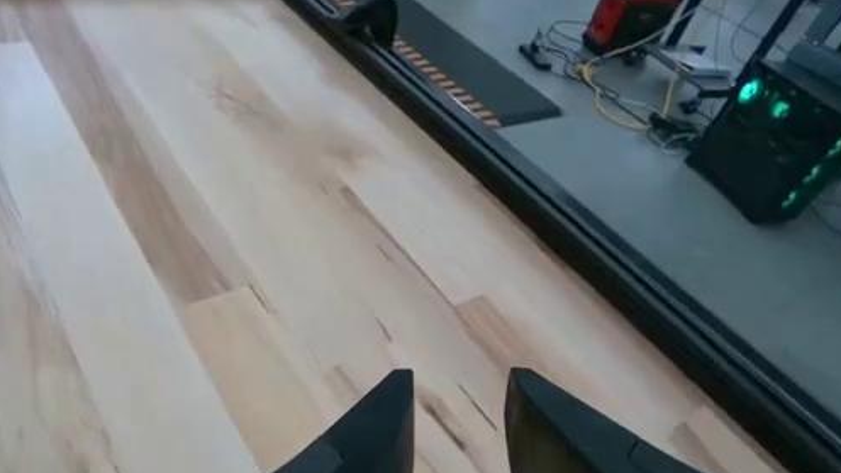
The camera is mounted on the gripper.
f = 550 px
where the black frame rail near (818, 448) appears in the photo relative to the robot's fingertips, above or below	below
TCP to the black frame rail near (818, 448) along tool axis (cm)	13.6
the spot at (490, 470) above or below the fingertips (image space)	below
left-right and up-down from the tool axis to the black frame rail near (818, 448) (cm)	19.6 right and 11.1 down
